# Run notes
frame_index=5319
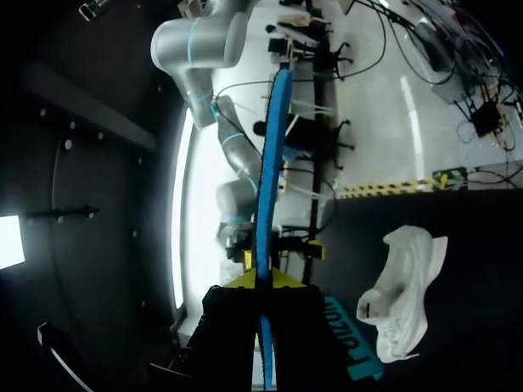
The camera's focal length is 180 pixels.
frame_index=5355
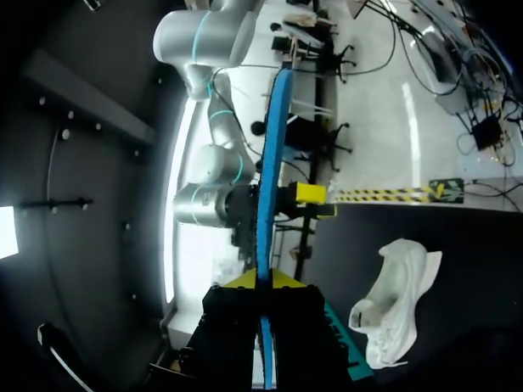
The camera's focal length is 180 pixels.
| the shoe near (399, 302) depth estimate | 0.2 m |
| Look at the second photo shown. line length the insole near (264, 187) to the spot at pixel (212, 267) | 3.4 m |
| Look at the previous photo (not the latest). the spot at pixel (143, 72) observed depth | 2.2 m |
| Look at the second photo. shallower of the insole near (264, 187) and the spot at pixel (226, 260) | the insole near (264, 187) |
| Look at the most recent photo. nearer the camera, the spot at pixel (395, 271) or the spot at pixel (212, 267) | the spot at pixel (395, 271) |
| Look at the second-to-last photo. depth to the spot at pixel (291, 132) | 2.0 m |
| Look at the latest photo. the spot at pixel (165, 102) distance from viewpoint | 2.8 m |
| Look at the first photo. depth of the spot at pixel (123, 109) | 2.0 m |
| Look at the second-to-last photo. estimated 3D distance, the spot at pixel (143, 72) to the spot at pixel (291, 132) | 3.0 m |
